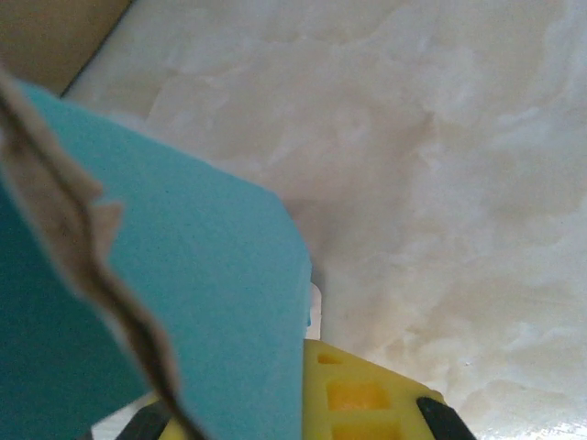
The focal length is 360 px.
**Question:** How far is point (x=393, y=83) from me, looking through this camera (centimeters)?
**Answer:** roughly 14.7 centimeters

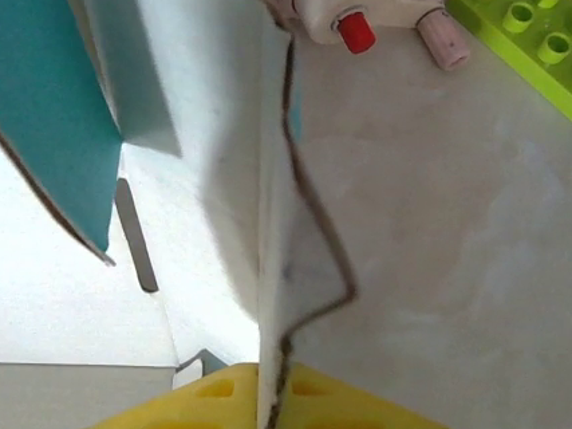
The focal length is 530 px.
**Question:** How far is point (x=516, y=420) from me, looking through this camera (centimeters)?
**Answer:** roughly 15.7 centimeters

